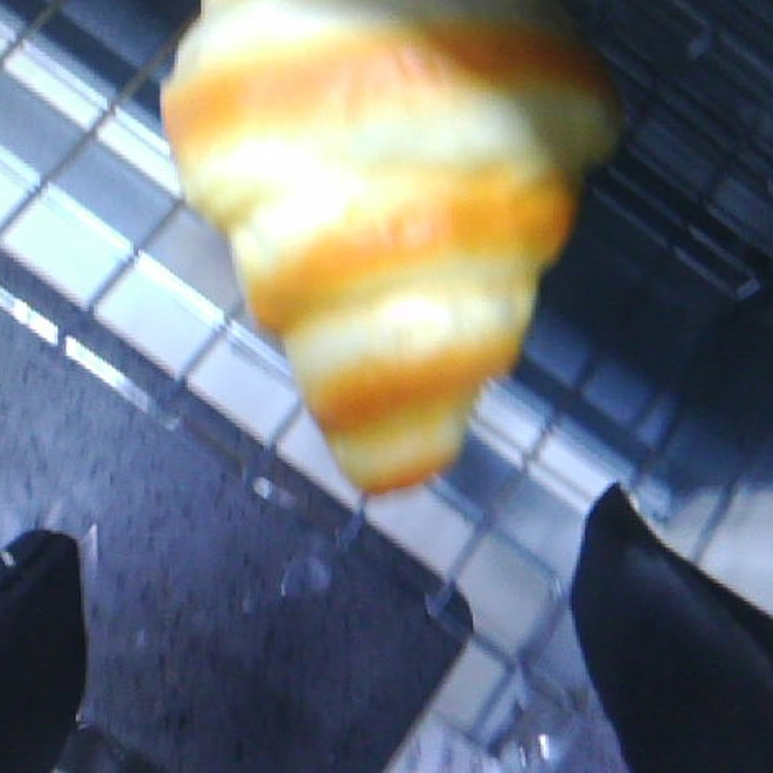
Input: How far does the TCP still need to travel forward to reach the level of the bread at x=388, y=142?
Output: approx. 0.045m
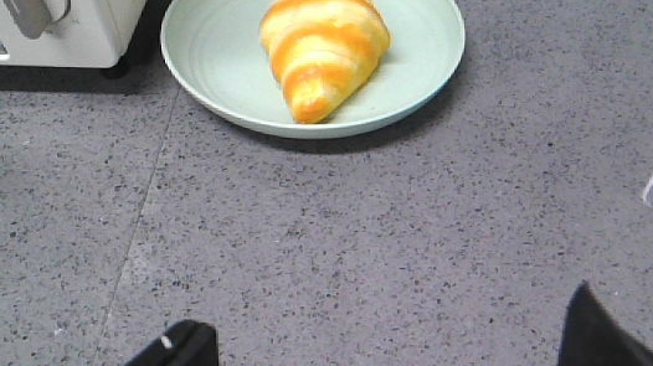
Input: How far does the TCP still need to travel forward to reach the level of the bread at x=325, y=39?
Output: approx. 0.278m
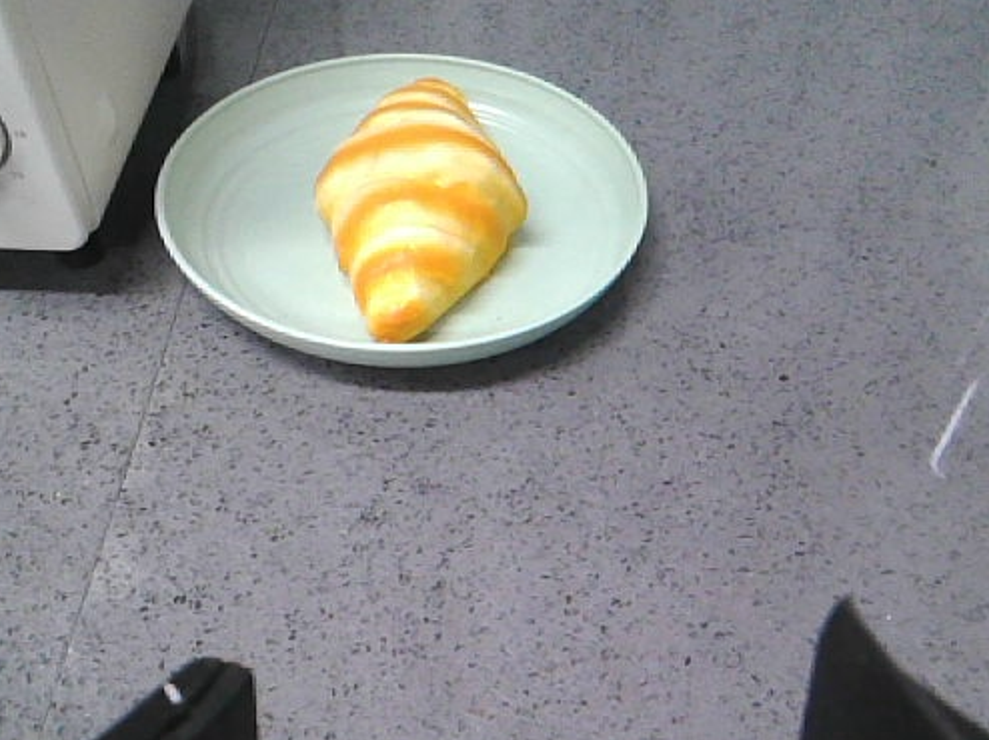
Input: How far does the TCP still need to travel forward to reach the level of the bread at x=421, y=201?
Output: approx. 0.280m
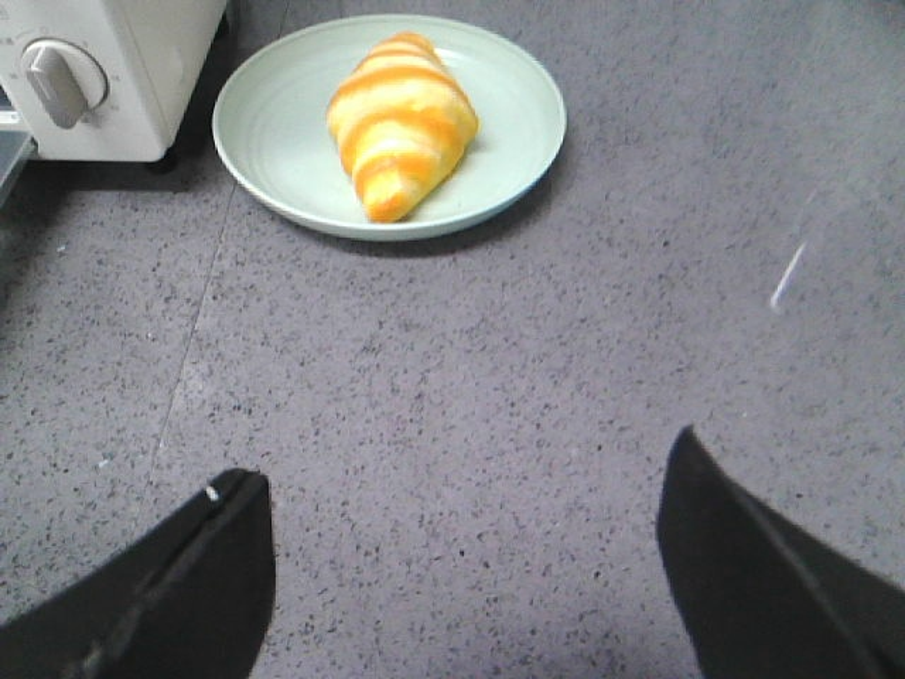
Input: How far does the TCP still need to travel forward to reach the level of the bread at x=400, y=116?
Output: approx. 0.278m
